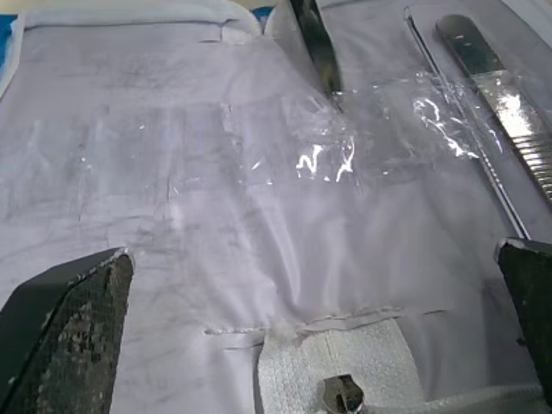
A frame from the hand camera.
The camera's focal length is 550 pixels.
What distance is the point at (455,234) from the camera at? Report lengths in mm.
116
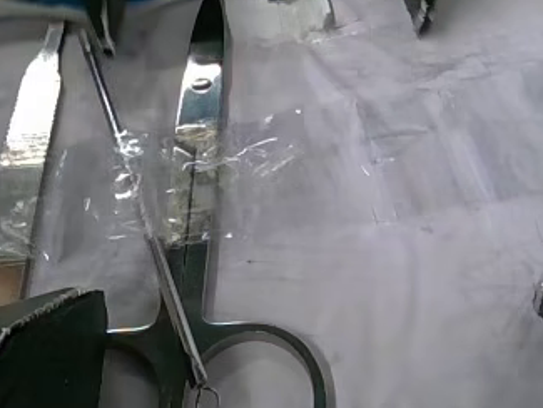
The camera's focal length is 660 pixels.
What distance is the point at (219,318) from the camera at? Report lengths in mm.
108
